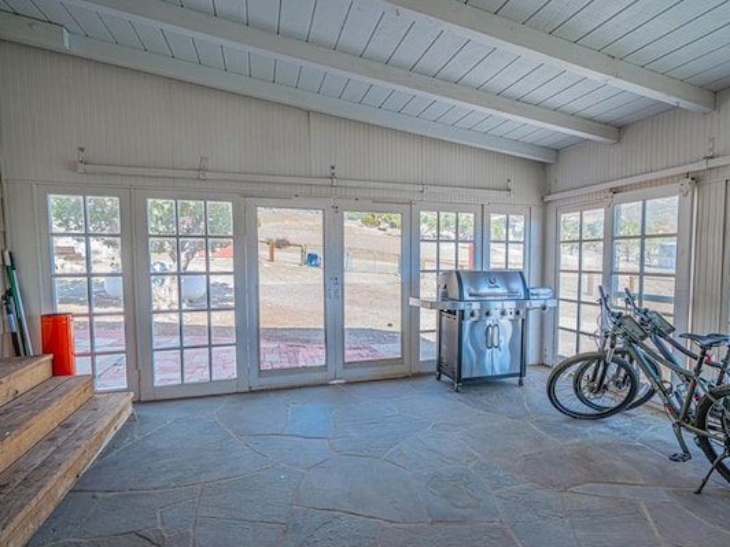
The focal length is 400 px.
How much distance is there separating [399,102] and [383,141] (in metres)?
0.59

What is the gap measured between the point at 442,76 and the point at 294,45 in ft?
3.63

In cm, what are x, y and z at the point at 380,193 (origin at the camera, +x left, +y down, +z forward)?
(-18, -84, 426)

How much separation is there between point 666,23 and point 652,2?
240 millimetres

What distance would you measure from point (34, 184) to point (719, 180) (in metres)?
5.38

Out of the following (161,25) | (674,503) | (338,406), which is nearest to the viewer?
(674,503)

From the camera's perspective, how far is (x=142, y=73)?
365 cm

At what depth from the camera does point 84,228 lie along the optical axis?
3.63 m

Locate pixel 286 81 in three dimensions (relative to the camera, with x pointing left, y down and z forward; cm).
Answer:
(67, -167, 360)

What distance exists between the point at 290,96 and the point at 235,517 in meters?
3.28

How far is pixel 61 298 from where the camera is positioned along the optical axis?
3598 millimetres

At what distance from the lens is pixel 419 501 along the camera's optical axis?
2.16 metres

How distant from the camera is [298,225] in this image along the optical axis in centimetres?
410

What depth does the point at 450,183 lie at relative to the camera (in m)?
4.45

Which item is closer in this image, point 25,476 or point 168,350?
point 25,476

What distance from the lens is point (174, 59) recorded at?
346 centimetres

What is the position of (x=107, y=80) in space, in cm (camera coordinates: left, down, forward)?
(214, -162, 358)

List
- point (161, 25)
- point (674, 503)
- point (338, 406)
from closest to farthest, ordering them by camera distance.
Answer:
1. point (674, 503)
2. point (161, 25)
3. point (338, 406)

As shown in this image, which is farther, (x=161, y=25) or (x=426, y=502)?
(x=161, y=25)

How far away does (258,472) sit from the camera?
8.26 feet

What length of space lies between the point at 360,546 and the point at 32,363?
8.85 feet

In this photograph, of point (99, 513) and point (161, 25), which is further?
point (161, 25)

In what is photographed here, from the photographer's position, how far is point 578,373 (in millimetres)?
3189
